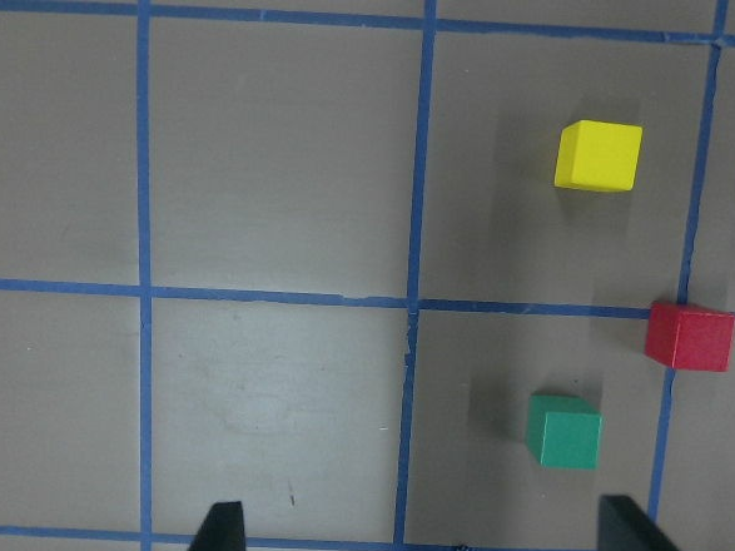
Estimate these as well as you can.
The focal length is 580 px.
The forward distance from the fingertips along the approach axis to the red block is 31.8 cm.
I need to move sideways to line up with the red block, and the move is 24.5 cm right.
